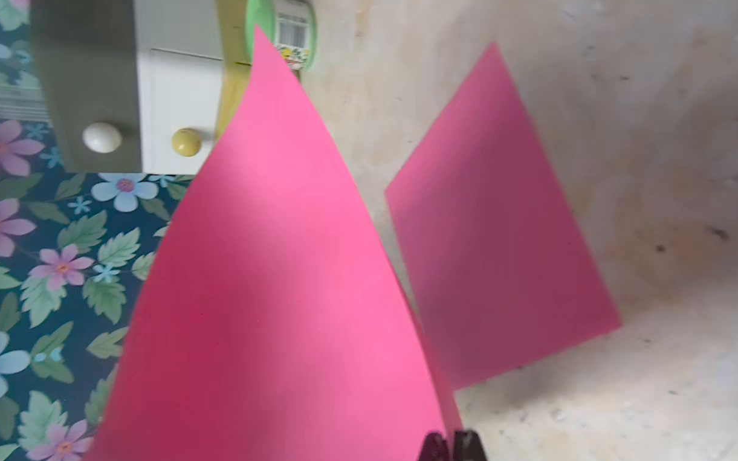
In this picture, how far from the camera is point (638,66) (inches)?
5.3
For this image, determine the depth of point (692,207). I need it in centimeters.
12.1
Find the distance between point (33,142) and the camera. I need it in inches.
29.6
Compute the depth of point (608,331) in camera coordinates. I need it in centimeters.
15.3
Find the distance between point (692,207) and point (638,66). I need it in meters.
0.052
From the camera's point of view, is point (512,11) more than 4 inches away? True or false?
true
